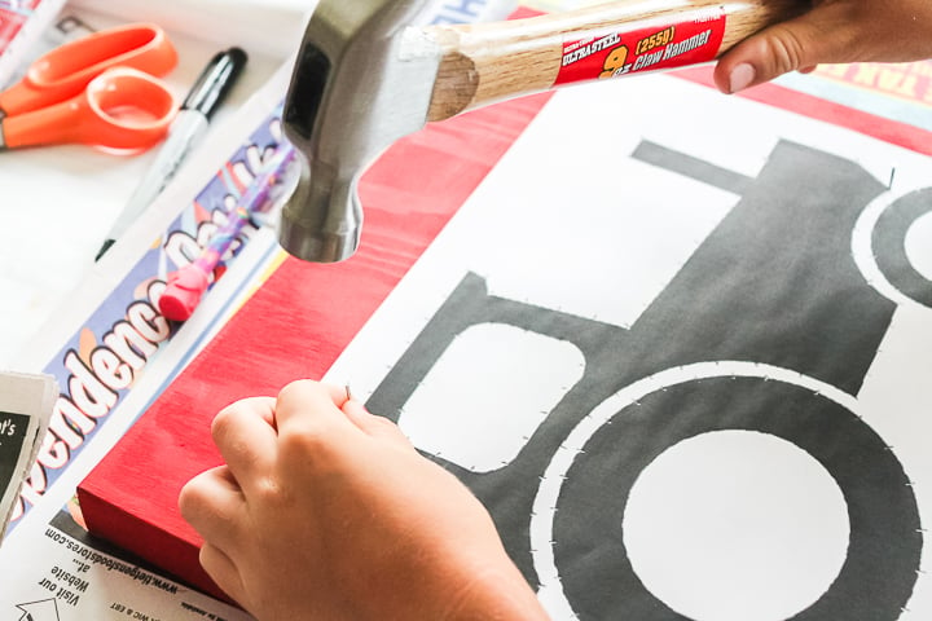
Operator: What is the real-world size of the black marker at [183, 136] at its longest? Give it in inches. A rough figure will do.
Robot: 5
